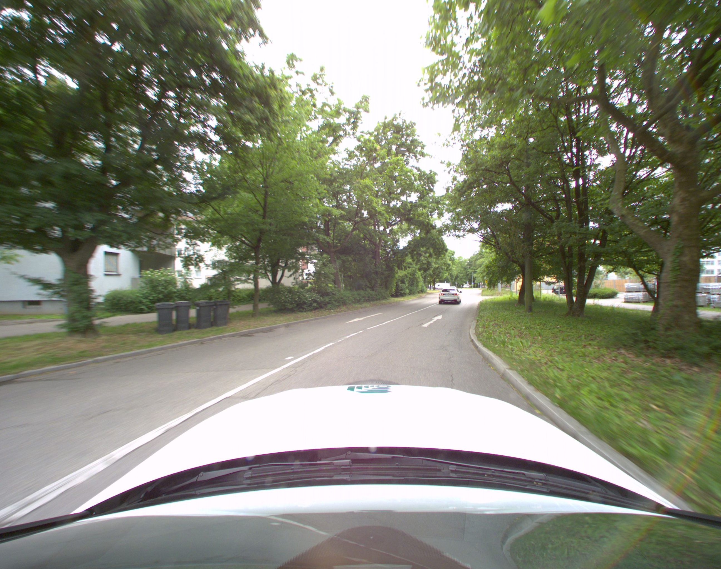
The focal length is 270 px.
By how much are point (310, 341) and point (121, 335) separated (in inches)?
196

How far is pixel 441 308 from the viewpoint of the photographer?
61.6ft

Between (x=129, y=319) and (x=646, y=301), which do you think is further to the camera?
(x=646, y=301)

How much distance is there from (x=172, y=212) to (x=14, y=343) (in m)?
4.62

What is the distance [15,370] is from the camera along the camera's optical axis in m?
4.77

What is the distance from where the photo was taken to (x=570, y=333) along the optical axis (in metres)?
7.63

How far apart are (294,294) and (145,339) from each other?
7.38 m

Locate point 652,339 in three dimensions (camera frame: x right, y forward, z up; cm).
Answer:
(517, 485, -101)

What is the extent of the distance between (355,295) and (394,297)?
35.4 ft

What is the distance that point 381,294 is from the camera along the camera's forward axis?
2430 centimetres

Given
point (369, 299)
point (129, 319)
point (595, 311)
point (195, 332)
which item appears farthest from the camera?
point (369, 299)

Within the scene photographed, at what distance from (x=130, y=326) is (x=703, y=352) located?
14.9 meters

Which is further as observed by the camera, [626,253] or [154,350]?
[626,253]

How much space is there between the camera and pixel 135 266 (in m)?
18.8

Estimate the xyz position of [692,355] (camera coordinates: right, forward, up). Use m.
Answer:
(5.62, 4.64, -1.24)

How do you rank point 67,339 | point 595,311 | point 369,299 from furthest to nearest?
point 369,299, point 595,311, point 67,339

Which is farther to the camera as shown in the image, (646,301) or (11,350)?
(646,301)

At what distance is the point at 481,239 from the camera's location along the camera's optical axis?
62.2 ft

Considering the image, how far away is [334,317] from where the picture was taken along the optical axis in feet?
44.8

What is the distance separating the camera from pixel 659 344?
5.09 meters

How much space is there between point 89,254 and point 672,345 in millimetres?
12477

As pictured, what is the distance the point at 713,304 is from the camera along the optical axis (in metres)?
17.0

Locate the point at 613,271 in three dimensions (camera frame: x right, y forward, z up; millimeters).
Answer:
(13481, 14655, 621)
